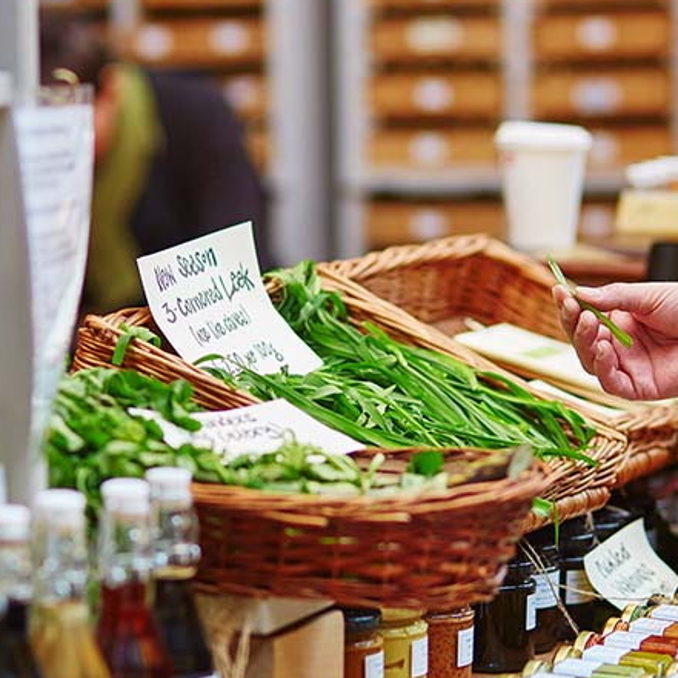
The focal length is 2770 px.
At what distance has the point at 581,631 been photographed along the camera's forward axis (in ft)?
11.1

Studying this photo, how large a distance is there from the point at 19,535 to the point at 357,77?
382 inches

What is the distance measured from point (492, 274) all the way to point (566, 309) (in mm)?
1129

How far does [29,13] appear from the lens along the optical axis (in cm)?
236

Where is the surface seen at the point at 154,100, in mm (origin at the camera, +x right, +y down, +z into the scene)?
(-559, -722, 8394)

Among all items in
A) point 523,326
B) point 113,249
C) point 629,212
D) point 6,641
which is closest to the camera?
point 6,641

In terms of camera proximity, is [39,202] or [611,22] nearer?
[39,202]

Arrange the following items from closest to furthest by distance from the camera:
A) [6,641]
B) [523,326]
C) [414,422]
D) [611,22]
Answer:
[6,641]
[414,422]
[523,326]
[611,22]

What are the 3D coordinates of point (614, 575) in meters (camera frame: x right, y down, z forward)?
(0.35, 0.30, 3.46)

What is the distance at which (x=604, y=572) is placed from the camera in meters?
3.44

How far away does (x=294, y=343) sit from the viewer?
3.38 m

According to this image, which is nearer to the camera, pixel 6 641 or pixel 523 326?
pixel 6 641

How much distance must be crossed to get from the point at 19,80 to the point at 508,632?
1110 mm

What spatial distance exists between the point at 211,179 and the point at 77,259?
5.99 m

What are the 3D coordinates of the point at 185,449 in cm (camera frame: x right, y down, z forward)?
(-15, 10, 262)

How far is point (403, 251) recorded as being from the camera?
165 inches

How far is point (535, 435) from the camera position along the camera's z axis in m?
3.37

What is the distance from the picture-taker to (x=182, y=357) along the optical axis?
3.17m

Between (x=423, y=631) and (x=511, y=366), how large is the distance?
1096 millimetres

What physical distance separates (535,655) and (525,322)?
3.96ft

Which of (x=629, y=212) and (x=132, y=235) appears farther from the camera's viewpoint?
(x=132, y=235)

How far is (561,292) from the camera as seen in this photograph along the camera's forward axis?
325cm

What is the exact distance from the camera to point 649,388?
11.2ft
